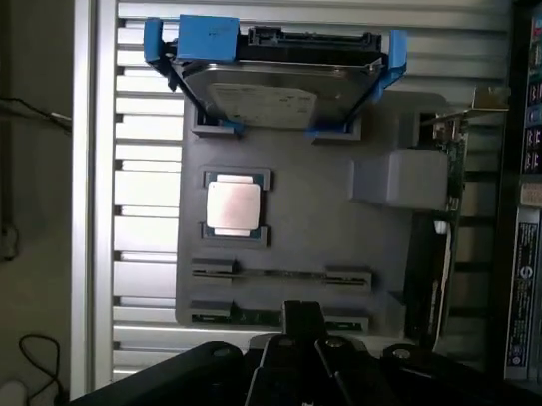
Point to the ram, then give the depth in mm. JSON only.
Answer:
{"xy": [282, 275], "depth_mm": 330}

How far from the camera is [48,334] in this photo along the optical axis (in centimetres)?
123.5

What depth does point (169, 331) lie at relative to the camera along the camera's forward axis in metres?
0.345

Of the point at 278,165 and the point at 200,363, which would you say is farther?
the point at 278,165

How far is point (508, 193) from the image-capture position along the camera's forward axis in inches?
12.44

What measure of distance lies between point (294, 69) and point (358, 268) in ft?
0.650

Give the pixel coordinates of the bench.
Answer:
(152,18)

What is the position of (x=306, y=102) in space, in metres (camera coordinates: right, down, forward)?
(0.021, -0.059, 0.230)

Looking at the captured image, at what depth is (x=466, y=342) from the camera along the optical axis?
1.109ft

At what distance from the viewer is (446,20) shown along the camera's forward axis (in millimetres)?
327

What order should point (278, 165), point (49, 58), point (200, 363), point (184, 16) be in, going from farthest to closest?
point (49, 58), point (278, 165), point (184, 16), point (200, 363)

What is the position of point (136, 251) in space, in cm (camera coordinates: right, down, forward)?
(-11.8, 4.3, 34.4)

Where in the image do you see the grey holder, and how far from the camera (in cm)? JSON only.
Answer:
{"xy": [300, 243], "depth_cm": 32.9}

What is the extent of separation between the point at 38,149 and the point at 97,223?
1.040 meters

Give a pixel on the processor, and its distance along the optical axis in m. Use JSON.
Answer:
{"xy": [232, 206], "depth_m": 0.315}

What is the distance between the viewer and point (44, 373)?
124.3 cm

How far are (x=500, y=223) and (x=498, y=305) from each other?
0.224 feet

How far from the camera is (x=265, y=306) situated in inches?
13.12

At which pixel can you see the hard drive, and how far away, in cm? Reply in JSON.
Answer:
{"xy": [282, 98], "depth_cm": 22.5}

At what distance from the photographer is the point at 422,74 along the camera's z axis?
32.9cm

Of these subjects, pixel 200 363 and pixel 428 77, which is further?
pixel 428 77

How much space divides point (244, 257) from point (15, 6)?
1312 mm
